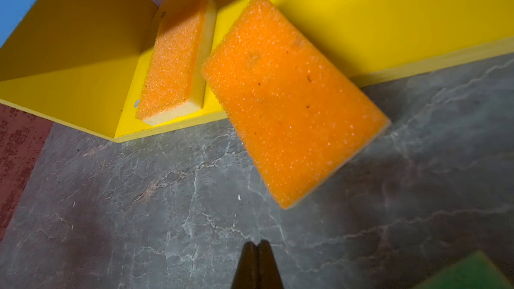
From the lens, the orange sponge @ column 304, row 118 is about 13 centimetres away.
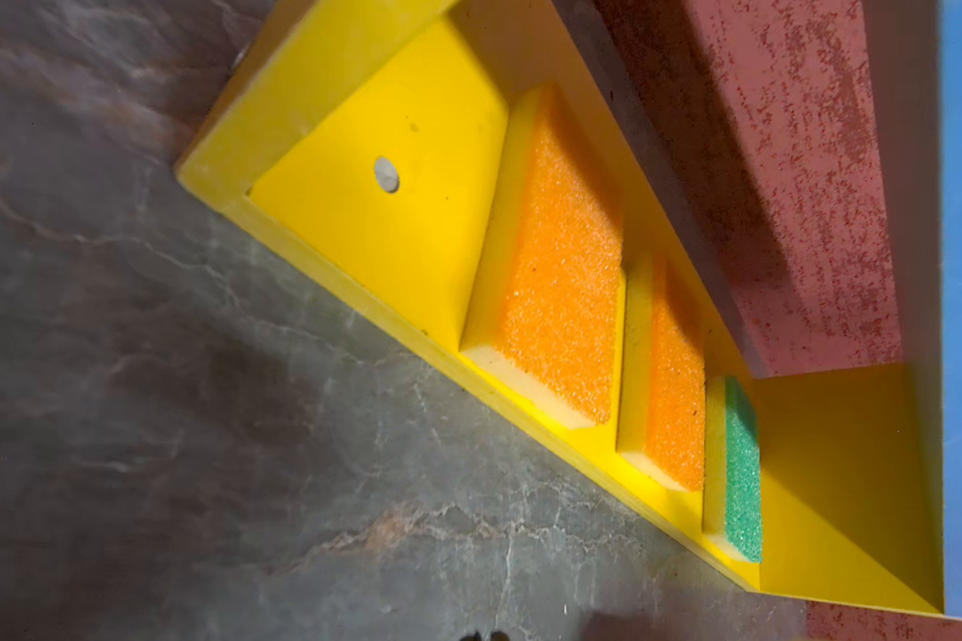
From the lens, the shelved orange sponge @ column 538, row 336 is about 17 centimetres away.
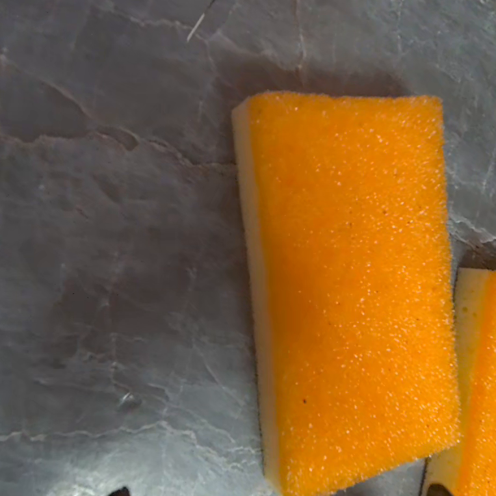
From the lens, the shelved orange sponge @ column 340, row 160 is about 13 centimetres away.
